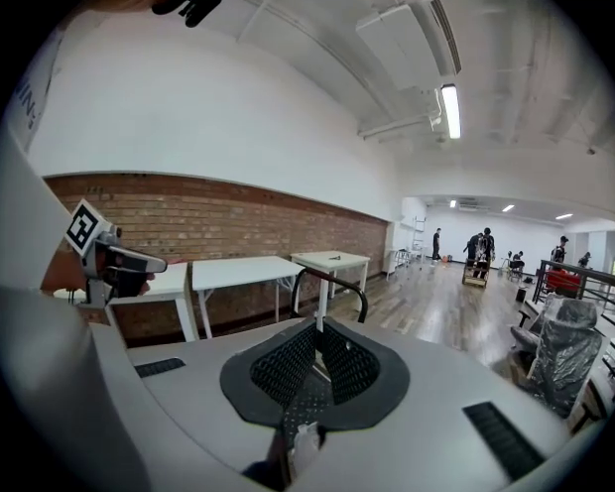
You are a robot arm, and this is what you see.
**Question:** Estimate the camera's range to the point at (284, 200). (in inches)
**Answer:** 63.2

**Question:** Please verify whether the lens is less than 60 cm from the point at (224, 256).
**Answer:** no

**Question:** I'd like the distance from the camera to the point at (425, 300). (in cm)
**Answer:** 212.5

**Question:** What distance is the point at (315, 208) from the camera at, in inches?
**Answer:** 75.1

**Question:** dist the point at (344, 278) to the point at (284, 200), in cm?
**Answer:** 167.0

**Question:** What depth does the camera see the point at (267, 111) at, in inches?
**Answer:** 45.5

